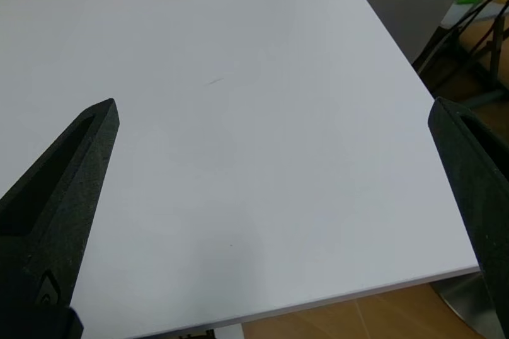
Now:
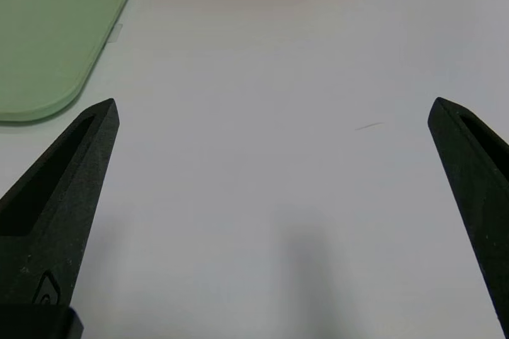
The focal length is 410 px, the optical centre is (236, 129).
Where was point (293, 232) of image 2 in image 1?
[156, 173]
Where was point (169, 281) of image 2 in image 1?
hidden
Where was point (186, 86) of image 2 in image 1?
[57, 62]
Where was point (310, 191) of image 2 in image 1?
[168, 140]
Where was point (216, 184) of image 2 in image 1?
hidden
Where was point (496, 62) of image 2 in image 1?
[313, 15]
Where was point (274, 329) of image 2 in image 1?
[147, 241]
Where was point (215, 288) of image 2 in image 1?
[102, 222]
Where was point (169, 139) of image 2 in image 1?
[49, 113]
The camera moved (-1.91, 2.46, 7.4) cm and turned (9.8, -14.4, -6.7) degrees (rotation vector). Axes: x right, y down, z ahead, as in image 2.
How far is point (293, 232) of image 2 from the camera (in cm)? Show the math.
Same point in image 1: (156, 173)
Lens distortion: small
Without the rotation = (156, 173) rotated by (-9.8, 14.4, 6.7) degrees = (250, 241)
Disparity in x = 250 − 293 = -43 px
Pixels from centre = 250 − 236 = 14 px
Depth = (focal length × move right − pixels from centre × move ahead) / disparity = (410 × (-1.91) − 14 × 7.4) / (-43) = (-783.1 − 103.6) / (-43) = -886.7 / (-43) = 20.6 cm
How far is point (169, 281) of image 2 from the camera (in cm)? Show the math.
Same point in image 1: hidden, so can't triangulate
Depth by eye ≈ 18.8 cm
